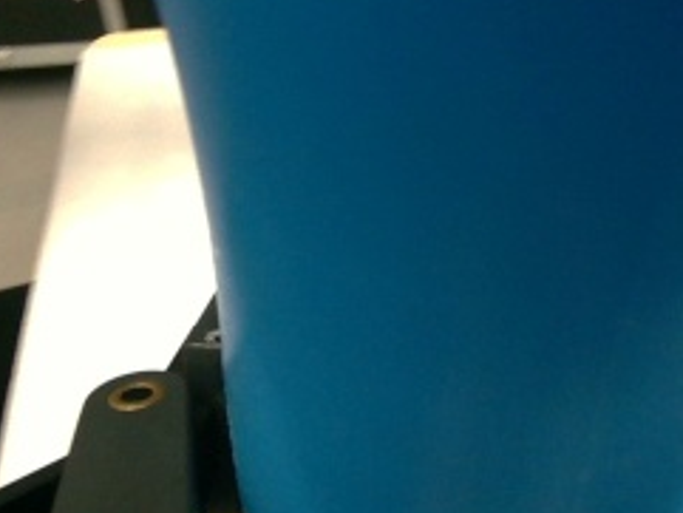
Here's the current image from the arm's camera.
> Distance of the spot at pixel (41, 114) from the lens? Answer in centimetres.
Approx. 201.2 cm
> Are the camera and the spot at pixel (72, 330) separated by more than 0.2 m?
Yep
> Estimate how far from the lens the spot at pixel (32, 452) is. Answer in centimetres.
Approx. 22.8 cm
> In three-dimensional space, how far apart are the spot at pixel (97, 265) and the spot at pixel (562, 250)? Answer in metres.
Approx. 0.292 m
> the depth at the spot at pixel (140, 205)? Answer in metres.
Approx. 0.342 m
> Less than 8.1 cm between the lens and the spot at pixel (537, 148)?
Yep
